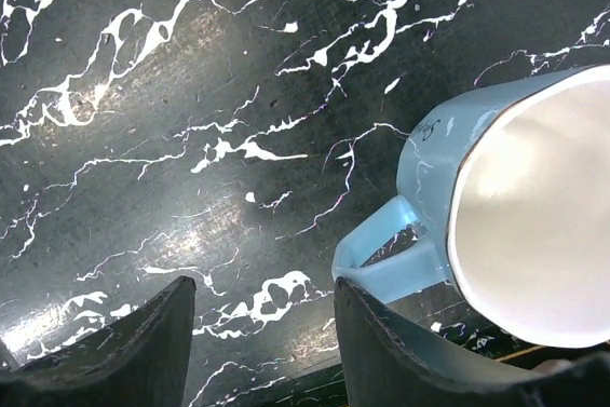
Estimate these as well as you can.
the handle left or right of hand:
right
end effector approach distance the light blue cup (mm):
39
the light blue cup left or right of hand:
right
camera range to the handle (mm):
147
